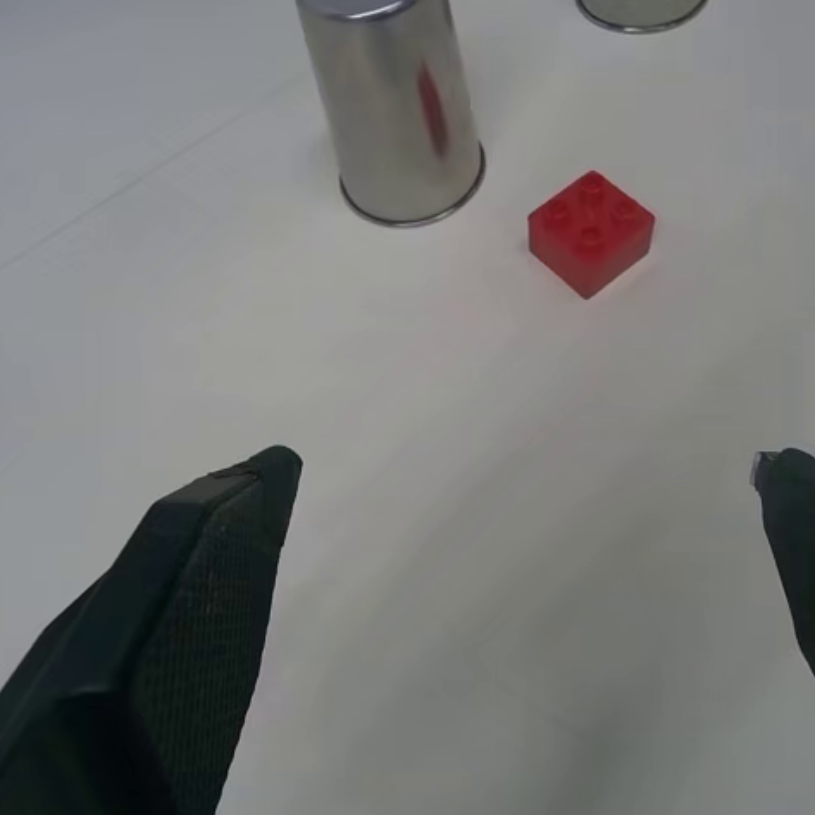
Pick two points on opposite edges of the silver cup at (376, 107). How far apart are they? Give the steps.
Real span ≈ 5.1 cm
Endpoints: (327, 119), (465, 88)
Apparent span = √((465 − 327)² + (119 − 88)²) = 141 px
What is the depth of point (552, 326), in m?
0.24
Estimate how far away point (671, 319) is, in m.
0.24
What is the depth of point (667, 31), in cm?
30.1
